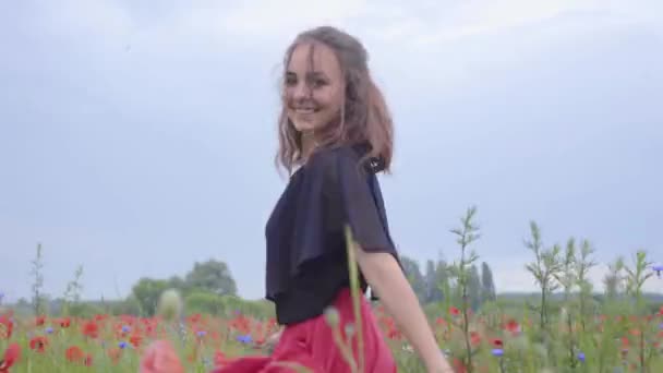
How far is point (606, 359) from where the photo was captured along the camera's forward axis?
1999 millimetres

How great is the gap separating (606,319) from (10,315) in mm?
3469

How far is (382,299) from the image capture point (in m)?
2.07

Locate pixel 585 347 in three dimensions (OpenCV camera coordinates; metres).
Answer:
(0.56, 0.36, 2.13)

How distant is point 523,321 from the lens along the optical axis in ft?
7.66

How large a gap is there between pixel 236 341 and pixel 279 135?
189cm

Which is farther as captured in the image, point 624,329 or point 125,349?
point 125,349

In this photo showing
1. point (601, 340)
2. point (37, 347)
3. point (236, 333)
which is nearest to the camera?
point (601, 340)

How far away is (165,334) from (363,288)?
7.31ft

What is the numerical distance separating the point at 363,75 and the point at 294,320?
2.55 feet

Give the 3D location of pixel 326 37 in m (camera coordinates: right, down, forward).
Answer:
(-0.01, -0.42, 2.72)

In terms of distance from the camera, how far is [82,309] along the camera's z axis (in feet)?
16.2

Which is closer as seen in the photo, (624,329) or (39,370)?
(624,329)

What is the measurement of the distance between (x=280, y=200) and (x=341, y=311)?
1.32 ft

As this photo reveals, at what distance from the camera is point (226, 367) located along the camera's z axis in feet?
6.54

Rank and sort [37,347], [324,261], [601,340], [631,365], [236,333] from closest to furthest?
[601,340]
[324,261]
[631,365]
[37,347]
[236,333]

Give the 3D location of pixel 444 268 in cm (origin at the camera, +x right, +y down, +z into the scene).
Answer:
(25, 18, 212)

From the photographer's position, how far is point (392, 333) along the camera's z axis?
4102 mm

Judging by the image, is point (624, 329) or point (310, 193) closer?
point (624, 329)

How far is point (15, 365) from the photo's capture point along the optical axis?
11.4 ft

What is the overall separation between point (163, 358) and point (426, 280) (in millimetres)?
1399

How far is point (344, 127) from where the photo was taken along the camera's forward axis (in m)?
2.52

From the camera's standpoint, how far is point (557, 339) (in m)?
1.80
